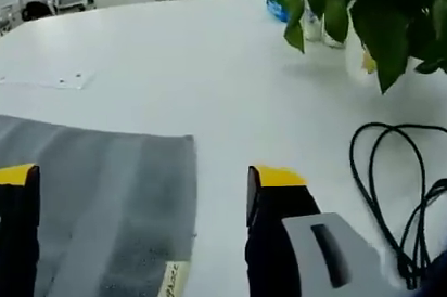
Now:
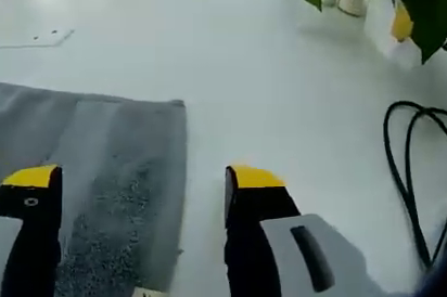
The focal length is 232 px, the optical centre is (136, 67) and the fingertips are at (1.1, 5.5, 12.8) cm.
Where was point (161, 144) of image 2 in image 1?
[175, 171]
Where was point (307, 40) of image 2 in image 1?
[293, 76]
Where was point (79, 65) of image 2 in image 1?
[104, 107]
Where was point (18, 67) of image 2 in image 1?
[49, 107]
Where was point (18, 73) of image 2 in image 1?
[50, 112]
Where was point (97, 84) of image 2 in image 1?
[121, 123]
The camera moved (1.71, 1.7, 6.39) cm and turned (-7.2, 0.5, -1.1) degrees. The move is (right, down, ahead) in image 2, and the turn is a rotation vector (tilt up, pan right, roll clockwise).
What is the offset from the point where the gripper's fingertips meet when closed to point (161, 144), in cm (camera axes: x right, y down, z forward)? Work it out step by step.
Same point in image 1: (175, 171)
Lens distortion: too large to triangulate
Estimated depth ≈ 16.3 cm
Right of the camera ≈ 1.8 cm
Down from the camera ≈ 5.7 cm
Offset = (right, down, depth) - fingertips = (1.8, 5.7, 16.3) - (1.1, 5.5, 12.8) = (0.7, 0.2, 3.5) cm
Between the fingers? no
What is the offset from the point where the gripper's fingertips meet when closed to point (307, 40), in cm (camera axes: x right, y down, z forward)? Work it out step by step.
Same point in image 1: (293, 76)
Lens distortion: too large to triangulate
Estimated depth ≈ 23.8 cm
Right of the camera ≈ 22.1 cm
Down from the camera ≈ -3.5 cm
Offset = (right, down, depth) - fingertips = (22.1, -3.5, 23.8) - (1.1, 5.5, 12.8) = (21.0, -9.0, 11.0) cm
Between the fingers? no
